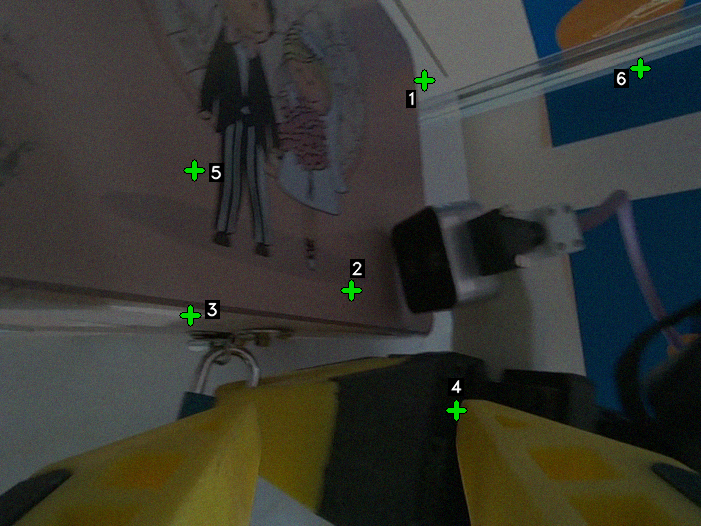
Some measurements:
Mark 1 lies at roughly 23.1in from the camera.
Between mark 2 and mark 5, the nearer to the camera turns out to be mark 5.
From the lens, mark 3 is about 4.0in away.
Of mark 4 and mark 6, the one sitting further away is mark 6.
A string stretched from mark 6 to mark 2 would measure 28.7in.
